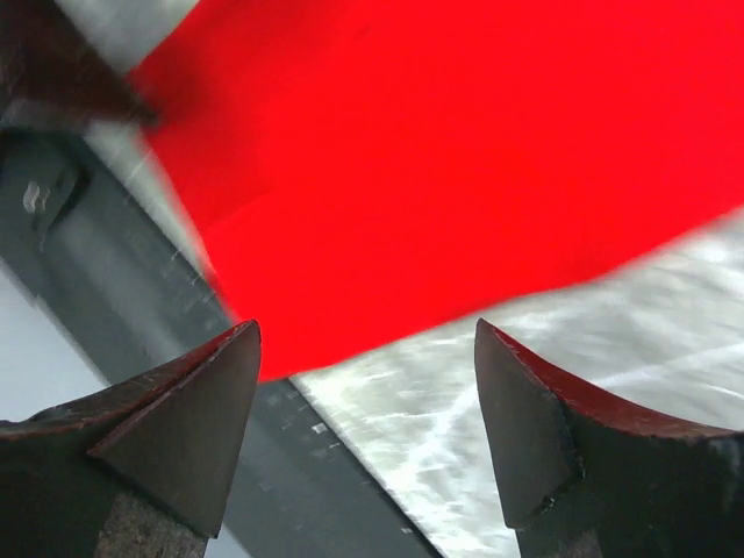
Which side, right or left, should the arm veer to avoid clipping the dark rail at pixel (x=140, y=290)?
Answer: right
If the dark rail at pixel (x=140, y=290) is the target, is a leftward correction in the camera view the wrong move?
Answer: no
